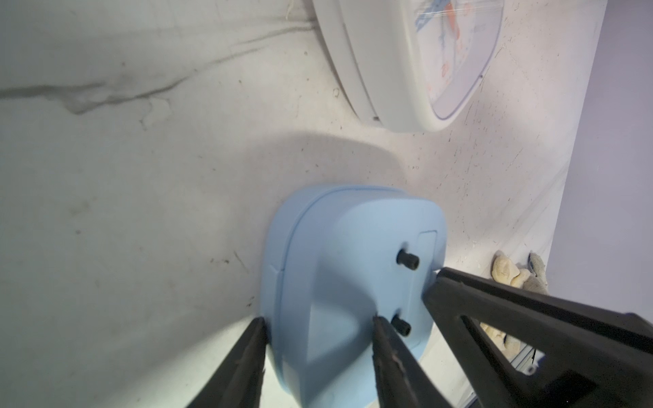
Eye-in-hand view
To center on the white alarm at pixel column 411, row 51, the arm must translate right.
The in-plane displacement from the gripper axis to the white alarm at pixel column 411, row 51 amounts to 3.1 cm right and 9.5 cm up.
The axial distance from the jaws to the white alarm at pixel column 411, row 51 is 3.0 cm.
